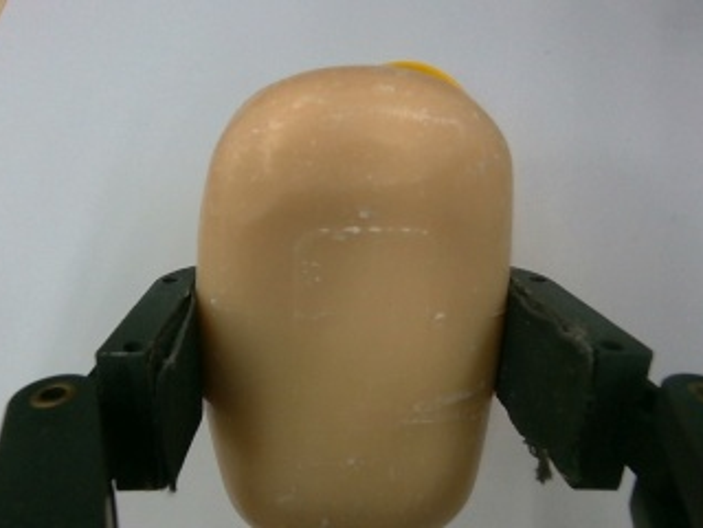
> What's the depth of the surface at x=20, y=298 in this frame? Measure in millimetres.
226
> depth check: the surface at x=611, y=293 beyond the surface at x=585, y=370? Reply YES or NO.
YES.
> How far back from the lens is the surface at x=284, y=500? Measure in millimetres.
86
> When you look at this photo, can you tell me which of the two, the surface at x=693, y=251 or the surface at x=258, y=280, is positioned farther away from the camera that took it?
surface at x=693, y=251
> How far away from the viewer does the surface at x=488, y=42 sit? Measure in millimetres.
245
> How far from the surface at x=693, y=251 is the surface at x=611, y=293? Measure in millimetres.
36
